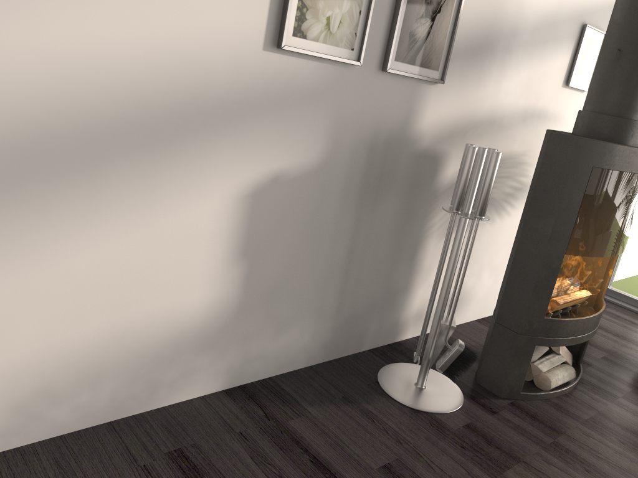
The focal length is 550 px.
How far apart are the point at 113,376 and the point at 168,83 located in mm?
1004

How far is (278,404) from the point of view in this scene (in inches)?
87.1

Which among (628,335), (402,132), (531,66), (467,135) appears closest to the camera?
(402,132)

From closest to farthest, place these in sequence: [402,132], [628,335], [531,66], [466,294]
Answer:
[402,132], [531,66], [466,294], [628,335]

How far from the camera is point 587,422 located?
8.27 feet

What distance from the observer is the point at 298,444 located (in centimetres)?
200

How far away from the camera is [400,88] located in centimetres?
235

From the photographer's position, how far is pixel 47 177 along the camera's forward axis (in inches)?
60.6

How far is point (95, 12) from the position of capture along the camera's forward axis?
1.49 m

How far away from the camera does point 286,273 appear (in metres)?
2.26

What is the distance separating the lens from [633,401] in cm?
280

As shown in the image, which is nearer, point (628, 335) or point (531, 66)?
point (531, 66)

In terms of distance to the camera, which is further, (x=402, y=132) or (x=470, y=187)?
(x=402, y=132)

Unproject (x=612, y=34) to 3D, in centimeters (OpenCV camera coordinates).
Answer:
(130, -81, 244)

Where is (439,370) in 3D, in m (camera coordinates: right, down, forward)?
(0.53, 0.67, 2.41)

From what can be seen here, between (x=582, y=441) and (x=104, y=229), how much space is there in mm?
2114

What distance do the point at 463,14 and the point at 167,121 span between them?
147cm

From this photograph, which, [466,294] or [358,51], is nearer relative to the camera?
[358,51]

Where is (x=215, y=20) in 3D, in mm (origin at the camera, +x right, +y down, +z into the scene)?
(-322, -614, 1714)

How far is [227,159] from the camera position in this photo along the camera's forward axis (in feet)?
6.24

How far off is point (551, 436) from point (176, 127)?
6.51 ft

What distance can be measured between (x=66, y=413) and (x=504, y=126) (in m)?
2.45

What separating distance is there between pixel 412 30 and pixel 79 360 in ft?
5.76
